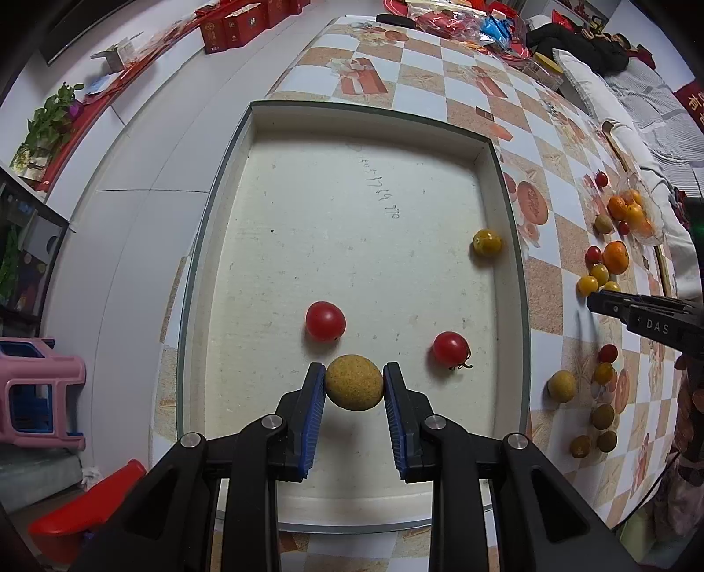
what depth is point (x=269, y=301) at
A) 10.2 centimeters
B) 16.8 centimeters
B

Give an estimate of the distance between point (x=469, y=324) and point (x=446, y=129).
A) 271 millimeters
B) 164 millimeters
B

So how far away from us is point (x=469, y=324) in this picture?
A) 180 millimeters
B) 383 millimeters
A

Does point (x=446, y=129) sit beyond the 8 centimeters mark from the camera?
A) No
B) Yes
B

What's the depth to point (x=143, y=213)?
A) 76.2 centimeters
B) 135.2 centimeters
A

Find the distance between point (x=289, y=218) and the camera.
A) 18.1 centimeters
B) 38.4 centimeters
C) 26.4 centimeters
A

